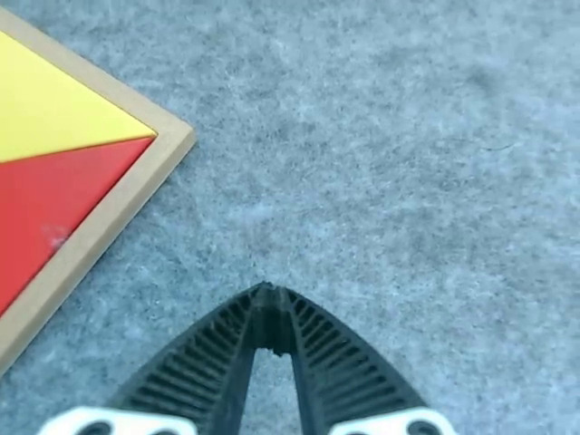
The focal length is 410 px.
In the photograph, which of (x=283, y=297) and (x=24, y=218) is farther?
(x=24, y=218)

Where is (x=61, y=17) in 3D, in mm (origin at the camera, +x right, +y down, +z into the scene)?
(-111, -93, 190)

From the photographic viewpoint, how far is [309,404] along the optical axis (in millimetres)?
85

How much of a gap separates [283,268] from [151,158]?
0.218 feet

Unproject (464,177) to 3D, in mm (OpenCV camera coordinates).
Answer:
(65, -16, 161)

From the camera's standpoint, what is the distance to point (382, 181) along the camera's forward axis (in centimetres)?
16.2

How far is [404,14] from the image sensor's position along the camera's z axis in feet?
0.61

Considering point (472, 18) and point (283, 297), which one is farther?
point (472, 18)

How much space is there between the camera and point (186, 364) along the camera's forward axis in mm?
93

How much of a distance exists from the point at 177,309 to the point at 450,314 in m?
0.10

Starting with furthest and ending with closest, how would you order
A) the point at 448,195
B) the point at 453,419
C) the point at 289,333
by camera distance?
1. the point at 448,195
2. the point at 453,419
3. the point at 289,333

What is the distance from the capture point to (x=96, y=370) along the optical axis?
14.4 centimetres

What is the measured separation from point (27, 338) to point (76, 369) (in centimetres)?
2.0

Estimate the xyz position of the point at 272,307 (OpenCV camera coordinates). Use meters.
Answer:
(-0.008, 0.026, 0.118)

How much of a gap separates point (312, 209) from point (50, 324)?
0.10 meters

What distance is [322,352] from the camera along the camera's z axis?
9.8 centimetres

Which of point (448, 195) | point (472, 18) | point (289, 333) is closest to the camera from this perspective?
point (289, 333)

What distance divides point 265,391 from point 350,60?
13.8 cm

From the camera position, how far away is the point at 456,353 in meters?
0.14

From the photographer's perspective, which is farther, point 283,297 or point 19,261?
point 19,261

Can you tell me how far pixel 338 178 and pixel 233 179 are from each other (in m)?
0.04

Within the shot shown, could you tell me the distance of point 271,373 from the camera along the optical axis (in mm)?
142

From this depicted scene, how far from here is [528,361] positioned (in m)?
0.14
